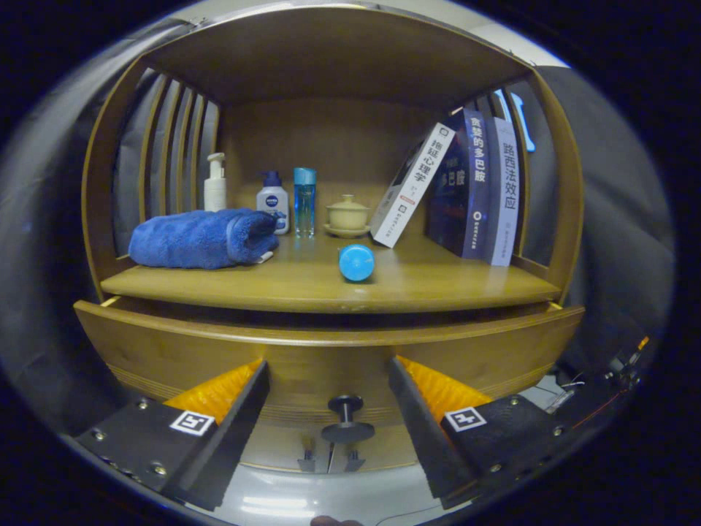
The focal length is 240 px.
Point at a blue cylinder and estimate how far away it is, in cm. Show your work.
Position in the image: (356, 261)
Endpoints: (339, 263), (374, 263)
Size in the image = 374 − 339 = 35 px
Physical size ≈ 3.2 cm
Distance = focal length × physical size ÷ size in the image = 240 × 3.2 ÷ 35 = 21.9 cm
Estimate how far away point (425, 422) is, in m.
0.074
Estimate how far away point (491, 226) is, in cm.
27.9
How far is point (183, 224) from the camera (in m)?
0.221
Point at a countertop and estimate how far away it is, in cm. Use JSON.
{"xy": [296, 289], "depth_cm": 20.1}
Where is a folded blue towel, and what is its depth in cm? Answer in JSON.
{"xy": [202, 238], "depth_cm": 21.4}
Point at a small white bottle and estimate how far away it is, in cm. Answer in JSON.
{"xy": [272, 202], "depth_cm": 41.5}
